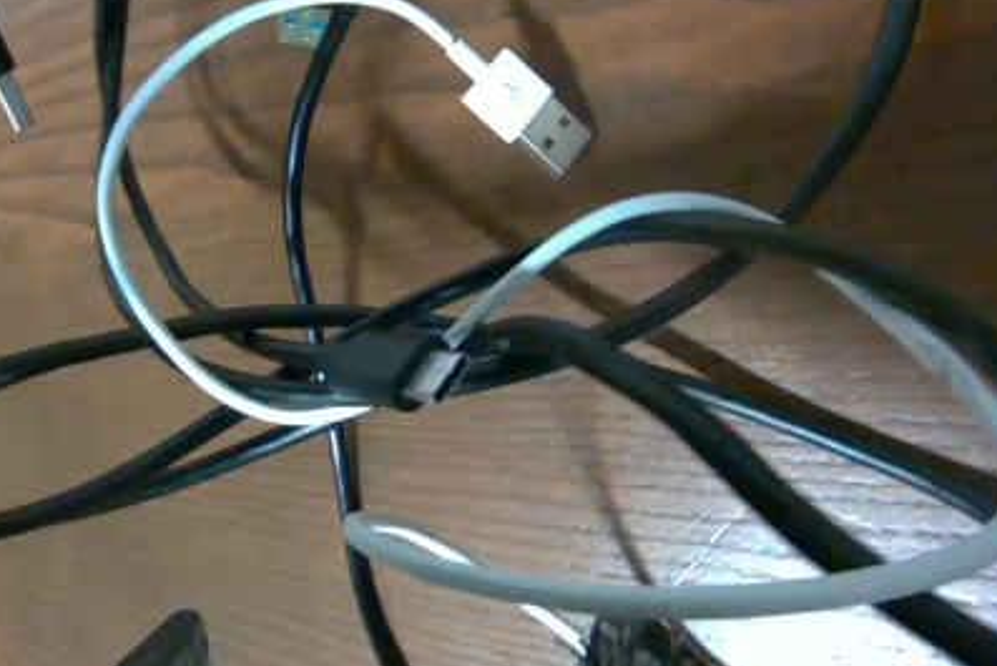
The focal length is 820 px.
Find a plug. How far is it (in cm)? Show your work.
Position in the image: (508, 96)
Edges: (490, 125), (538, 77)
Span in the image = sqrt((538 - 490)**2 + (125 - 77)**2) = 68 px
True span ~ 1.3 cm
Distance from the camera = focal length * true span / span in the image = 820 * 1.3 / 68 = 15.7 cm
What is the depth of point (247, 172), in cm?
23.7
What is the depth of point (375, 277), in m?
0.21
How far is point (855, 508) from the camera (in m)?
0.14
